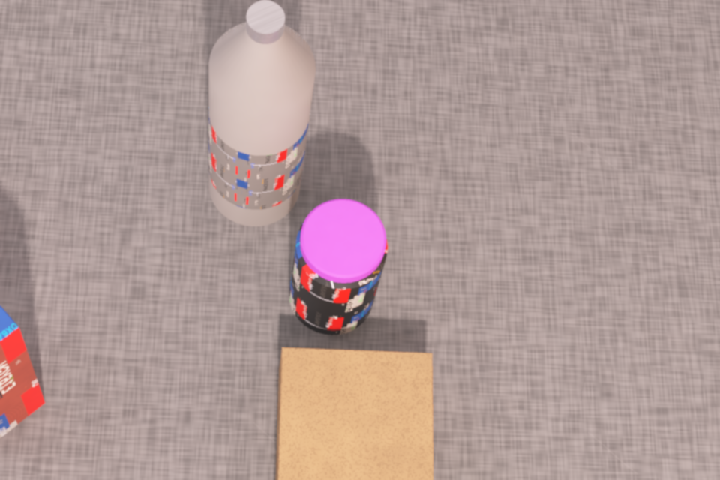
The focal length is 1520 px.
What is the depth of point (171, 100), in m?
1.491
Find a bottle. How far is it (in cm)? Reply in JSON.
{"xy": [259, 117], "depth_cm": 123.8}
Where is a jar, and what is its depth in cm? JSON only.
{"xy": [337, 266], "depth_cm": 128.2}
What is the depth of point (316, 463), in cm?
129.8
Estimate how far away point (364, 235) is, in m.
1.295
